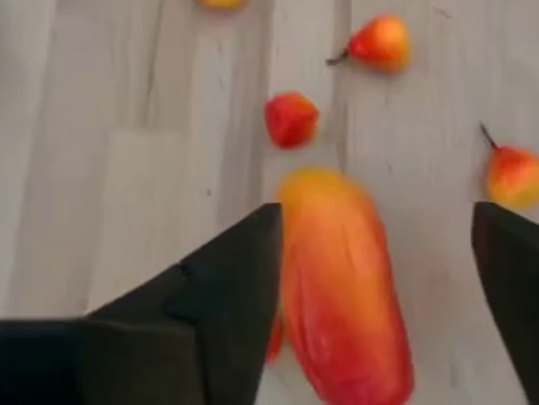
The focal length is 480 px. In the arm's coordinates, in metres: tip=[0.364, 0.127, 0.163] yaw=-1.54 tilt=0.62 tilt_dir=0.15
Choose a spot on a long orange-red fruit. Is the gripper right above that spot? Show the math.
Long orange-red fruit: pixel (338, 295)
Where the gripper would land: (375, 245)
Error right in the image ≈ -0.017 m
Error up in the image ≈ -0.021 m
Image right, in the arm's axes = (cos(yaw), sin(yaw)) = (cos(-1.54), sin(-1.54)) = (0.031, -1.000)
Image up, in the arm's axes = (-sin(yaw), cos(yaw)) = (1.000, 0.031)
Move = error right * image right + error up * image up = -0.017 * (0.031, -1.000) + (-0.021) * (1.000, 0.031) = (-0.022, 0.016) m
Goal = tip + move = (0.364, 0.127) + (-0.022, 0.016) = (0.342, 0.143) m
Length of the move = sqrt((-0.022)^2 + 0.016^2) = 0.027 m
Lined up (within 0.02 m)? 0.027 >= 0.02, so no
